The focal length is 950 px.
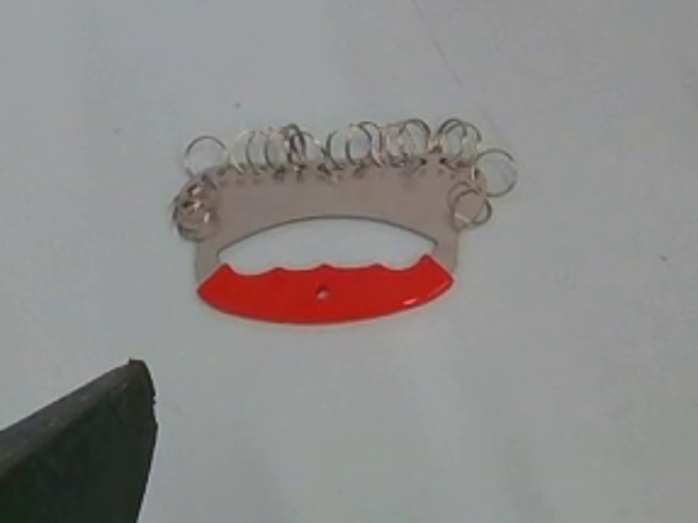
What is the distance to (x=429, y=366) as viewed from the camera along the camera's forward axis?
413 millimetres

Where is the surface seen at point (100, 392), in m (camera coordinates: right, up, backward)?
(-0.034, -0.018, -0.134)

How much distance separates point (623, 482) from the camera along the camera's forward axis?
0.373 metres

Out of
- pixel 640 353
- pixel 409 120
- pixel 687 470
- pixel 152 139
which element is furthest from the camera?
pixel 152 139

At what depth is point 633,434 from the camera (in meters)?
0.382

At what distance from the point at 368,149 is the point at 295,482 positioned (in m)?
0.169

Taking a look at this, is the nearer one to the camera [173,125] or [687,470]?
[687,470]

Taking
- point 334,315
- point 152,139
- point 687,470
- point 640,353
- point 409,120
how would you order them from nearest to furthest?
point 687,470 < point 640,353 < point 334,315 < point 409,120 < point 152,139

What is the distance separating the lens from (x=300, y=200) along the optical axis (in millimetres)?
466

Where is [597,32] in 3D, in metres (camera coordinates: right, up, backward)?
(0.130, 0.120, -0.489)

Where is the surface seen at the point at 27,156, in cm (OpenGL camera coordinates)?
(-16.5, 5.4, -50.9)

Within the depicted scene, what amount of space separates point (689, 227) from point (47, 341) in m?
0.300

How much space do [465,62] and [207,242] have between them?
0.162 meters

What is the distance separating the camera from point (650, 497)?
36.8 cm

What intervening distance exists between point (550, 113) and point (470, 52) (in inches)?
2.30

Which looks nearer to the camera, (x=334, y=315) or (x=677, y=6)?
(x=334, y=315)

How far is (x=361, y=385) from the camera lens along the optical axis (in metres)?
0.414

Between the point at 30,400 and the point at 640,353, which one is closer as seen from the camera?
the point at 640,353

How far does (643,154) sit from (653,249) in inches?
2.09

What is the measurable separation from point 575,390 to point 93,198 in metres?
0.256

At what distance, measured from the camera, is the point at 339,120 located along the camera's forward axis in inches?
19.23

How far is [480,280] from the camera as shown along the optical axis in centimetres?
42.9

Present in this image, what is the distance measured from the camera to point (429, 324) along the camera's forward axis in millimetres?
423
